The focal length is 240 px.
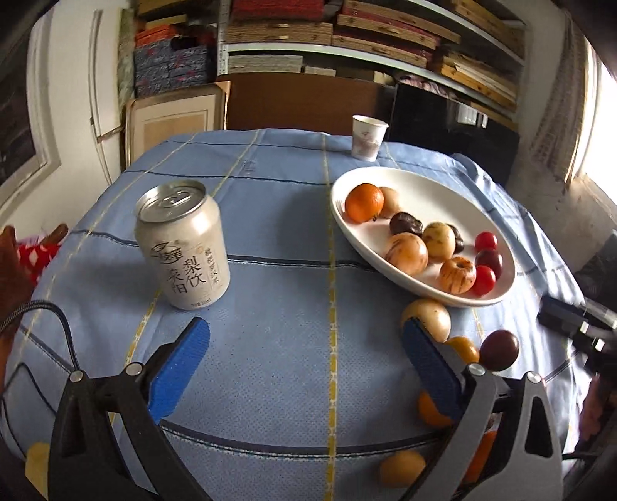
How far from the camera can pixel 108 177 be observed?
38.93 inches

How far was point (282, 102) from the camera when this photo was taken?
104.5cm

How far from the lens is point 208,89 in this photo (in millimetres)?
932

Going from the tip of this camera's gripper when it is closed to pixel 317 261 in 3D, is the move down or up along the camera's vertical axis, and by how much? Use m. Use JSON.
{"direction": "up", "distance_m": 0.027}

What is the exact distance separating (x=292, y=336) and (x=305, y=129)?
120.9 centimetres

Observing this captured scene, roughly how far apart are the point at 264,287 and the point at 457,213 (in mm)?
313

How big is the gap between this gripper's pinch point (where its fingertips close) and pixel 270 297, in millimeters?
74

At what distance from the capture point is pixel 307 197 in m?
0.317

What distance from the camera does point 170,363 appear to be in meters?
0.070

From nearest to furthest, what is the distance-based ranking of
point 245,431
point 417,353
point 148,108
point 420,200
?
point 417,353, point 245,431, point 420,200, point 148,108

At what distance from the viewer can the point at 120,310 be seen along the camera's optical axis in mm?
163

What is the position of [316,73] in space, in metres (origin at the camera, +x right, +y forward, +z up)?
(0.059, 0.990, 0.957)

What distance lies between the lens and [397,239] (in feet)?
0.671

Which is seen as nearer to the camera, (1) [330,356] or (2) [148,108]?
(1) [330,356]

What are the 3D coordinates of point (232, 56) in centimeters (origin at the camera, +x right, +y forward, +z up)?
(-38.5, 89.1, 104.9)

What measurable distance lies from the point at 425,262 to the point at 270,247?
0.153 m

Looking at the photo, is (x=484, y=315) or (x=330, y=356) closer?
(x=330, y=356)

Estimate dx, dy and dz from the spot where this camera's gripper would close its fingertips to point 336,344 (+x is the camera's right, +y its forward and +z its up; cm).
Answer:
(2.4, 4.1, -3.5)

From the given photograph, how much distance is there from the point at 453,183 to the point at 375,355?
0.462 m

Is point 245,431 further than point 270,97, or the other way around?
point 270,97

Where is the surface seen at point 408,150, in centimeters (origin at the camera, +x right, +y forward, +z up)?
(26.1, 52.2, 26.2)

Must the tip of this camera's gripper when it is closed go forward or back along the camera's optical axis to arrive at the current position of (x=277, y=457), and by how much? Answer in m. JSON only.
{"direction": "back", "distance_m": 0.023}

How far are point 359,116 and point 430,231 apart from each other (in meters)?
0.346

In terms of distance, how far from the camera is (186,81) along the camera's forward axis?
96.6 cm

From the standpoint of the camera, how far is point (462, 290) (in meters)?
0.184

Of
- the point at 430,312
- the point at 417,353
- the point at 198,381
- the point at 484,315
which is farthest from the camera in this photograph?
the point at 484,315

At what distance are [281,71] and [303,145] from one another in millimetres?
893
